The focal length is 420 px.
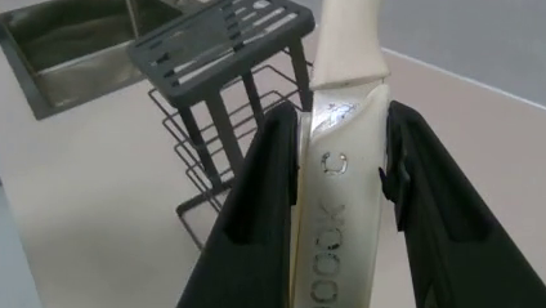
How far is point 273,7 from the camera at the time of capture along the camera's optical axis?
0.31m

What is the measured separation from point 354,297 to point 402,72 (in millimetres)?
518

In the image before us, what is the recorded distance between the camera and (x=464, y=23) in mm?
537

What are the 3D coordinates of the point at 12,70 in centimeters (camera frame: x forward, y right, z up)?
(84.0, -49.6, 16.2)

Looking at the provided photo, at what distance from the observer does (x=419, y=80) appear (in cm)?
56.4

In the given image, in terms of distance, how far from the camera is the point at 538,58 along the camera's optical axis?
0.47m

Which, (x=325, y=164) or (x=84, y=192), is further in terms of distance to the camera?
(x=84, y=192)

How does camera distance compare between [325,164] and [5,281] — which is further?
[5,281]

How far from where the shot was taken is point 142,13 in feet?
3.51

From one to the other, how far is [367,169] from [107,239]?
40.6 centimetres

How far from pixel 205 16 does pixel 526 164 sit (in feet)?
1.15

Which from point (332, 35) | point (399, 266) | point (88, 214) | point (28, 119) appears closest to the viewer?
point (332, 35)

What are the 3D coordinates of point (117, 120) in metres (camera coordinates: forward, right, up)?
(0.627, -0.223, 0.049)

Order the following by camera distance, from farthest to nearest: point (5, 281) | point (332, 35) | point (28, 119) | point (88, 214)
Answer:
point (5, 281), point (28, 119), point (88, 214), point (332, 35)

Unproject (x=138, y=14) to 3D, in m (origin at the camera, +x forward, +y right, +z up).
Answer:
(1.075, -0.339, 0.352)

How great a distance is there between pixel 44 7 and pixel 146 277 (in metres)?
0.96

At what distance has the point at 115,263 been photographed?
1.413 feet

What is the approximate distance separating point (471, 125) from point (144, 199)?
0.39 meters

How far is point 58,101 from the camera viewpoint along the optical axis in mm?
724

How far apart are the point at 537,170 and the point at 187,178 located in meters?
0.38

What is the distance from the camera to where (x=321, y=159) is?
4.33 inches

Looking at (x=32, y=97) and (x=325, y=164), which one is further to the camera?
(x=32, y=97)

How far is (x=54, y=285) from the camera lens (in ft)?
1.40
